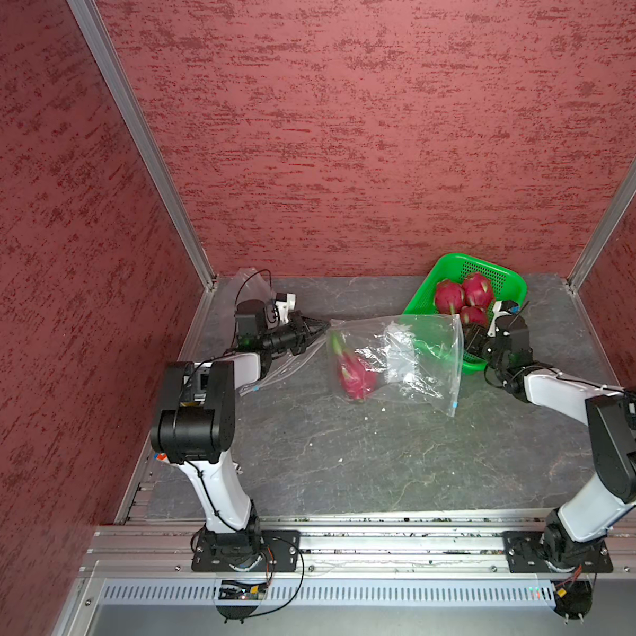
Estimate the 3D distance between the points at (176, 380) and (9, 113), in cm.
49.2
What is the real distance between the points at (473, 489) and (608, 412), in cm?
43.7
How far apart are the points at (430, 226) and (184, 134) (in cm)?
66.4
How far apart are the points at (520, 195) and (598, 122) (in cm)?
22.7
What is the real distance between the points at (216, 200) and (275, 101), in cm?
33.6
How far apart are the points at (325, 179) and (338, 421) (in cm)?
61.3
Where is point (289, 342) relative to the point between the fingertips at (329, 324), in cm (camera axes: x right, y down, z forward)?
-8.0, 3.9, -7.6
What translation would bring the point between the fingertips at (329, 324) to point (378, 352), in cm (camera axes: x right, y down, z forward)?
12.0, 6.2, -6.5
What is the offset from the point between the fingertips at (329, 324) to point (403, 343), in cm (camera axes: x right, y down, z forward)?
17.5, 4.2, -8.2
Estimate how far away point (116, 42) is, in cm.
76.7
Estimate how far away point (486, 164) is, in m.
0.957
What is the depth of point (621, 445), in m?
0.478
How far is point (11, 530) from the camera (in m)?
0.596
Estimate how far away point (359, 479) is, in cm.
84.9
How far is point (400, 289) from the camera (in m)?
1.217
